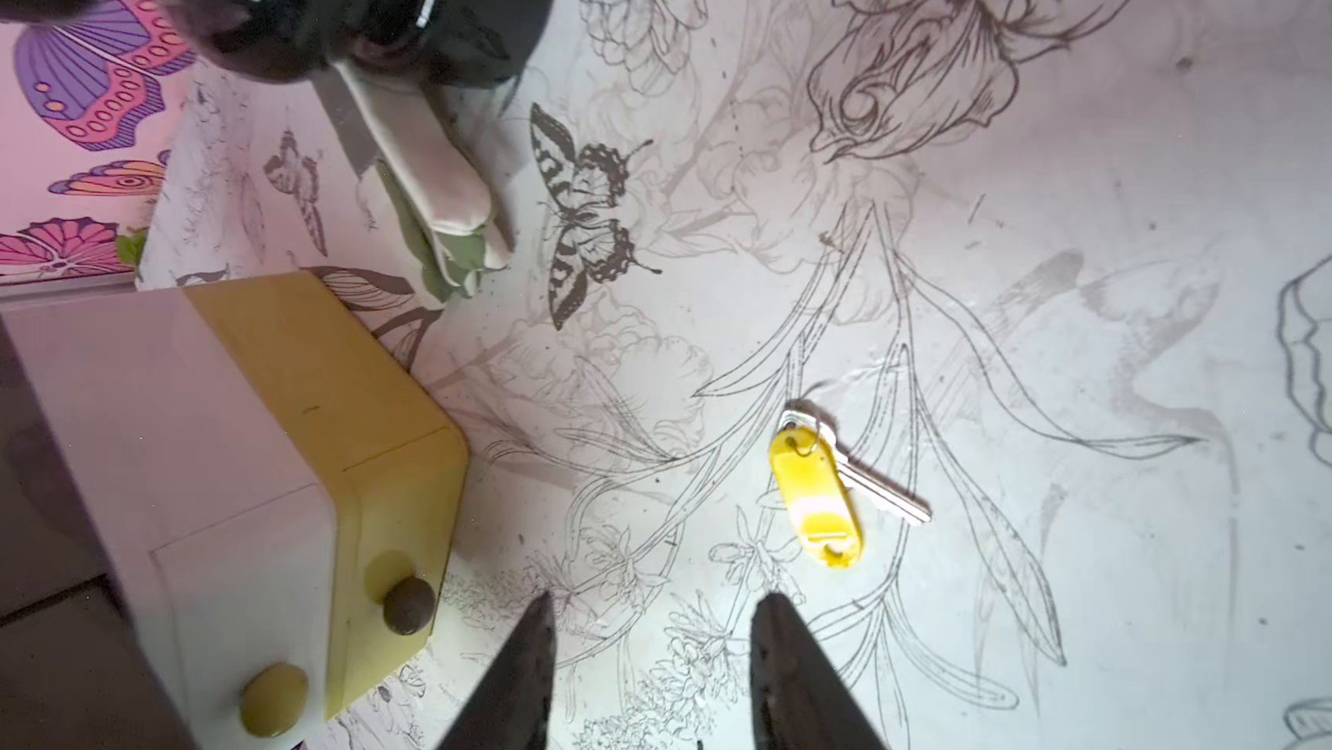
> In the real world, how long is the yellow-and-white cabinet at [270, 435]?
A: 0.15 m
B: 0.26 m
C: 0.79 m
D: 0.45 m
B
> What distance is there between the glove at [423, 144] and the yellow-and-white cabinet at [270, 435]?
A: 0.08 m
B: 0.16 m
B
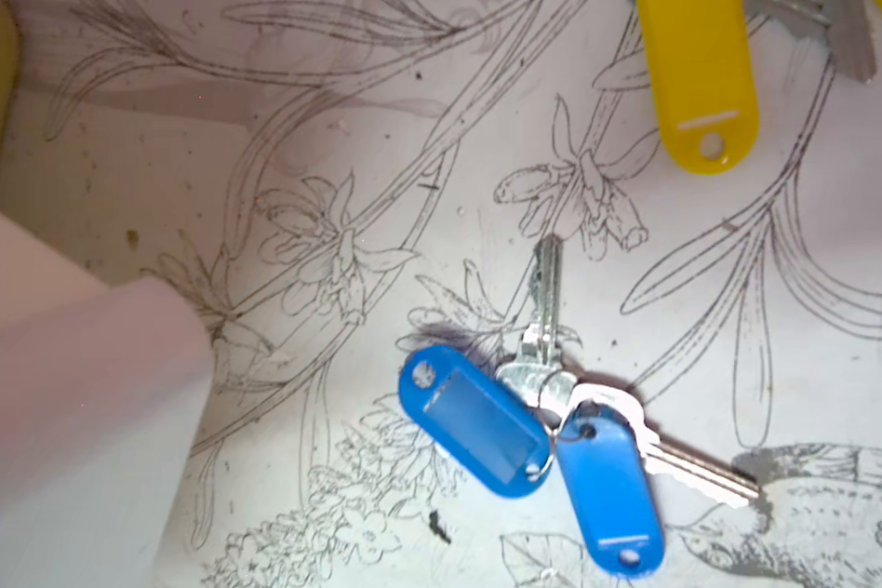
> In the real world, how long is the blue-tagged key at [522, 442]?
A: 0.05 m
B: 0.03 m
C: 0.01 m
A
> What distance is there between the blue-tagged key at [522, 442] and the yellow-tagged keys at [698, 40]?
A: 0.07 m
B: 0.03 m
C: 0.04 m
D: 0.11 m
D
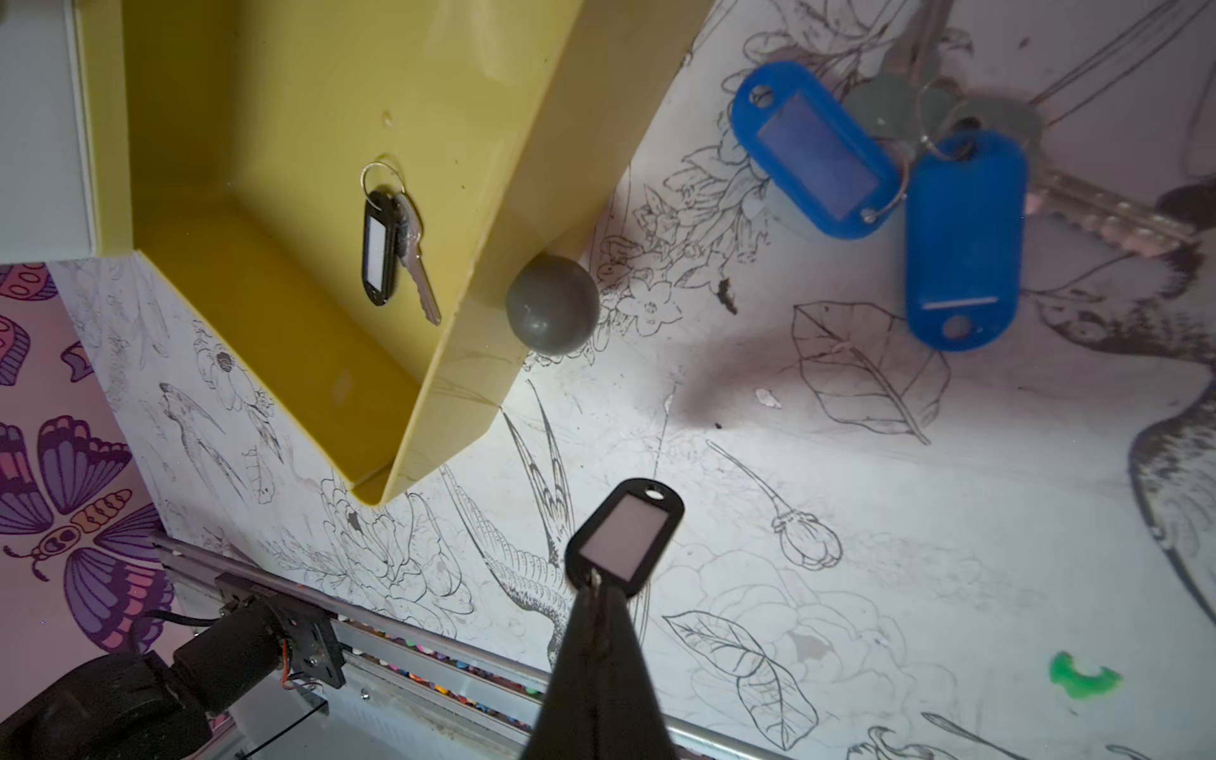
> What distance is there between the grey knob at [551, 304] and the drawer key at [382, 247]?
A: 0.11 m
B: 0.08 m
A
